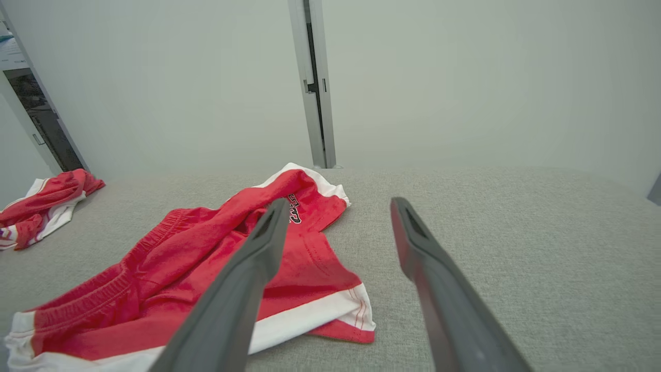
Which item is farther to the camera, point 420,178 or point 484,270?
point 420,178

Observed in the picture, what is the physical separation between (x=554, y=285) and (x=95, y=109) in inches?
50.44

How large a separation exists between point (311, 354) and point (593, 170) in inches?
35.69

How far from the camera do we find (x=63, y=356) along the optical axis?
18.4 cm

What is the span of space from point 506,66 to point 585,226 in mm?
486

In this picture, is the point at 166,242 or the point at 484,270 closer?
the point at 484,270

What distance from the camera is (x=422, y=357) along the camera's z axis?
0.185 m

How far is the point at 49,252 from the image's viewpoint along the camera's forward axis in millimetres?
343

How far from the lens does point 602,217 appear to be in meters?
0.300

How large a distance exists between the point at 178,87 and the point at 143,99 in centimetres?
15.4

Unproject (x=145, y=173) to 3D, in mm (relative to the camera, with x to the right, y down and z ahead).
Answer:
(-716, -43, 973)

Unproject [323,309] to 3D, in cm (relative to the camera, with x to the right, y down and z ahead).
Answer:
(-0.6, 10.3, 20.8)

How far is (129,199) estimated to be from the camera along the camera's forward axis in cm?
46.2

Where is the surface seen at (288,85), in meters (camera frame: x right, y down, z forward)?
(-0.120, -0.284, 0.731)

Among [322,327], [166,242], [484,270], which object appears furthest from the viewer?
[166,242]

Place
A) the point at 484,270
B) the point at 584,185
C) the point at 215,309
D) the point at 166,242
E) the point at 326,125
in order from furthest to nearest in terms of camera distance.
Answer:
the point at 326,125 > the point at 584,185 > the point at 166,242 > the point at 484,270 > the point at 215,309

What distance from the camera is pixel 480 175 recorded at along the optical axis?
0.414 metres

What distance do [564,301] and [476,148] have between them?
0.587 m

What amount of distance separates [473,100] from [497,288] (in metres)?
0.581

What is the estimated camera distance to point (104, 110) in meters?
0.878

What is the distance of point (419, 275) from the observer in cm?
7.7

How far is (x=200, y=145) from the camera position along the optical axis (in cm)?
87.7

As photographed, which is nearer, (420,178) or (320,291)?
(320,291)
